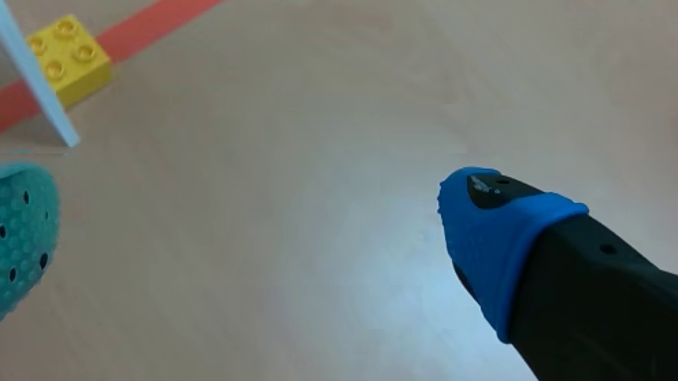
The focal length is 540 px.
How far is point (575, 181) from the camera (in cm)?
28.1
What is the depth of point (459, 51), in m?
0.299
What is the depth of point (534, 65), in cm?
30.1
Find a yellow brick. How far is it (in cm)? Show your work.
Location: (67, 59)
Opposite edges: (50, 25), (92, 92)
Size in pixels = √((92 - 50)² + (92 - 25)²) = 79 px
Actual size ≈ 3.6 cm
Depth = focal length · actual size / size in pixels = 540 · 3.6 / 79 = 24.6 cm
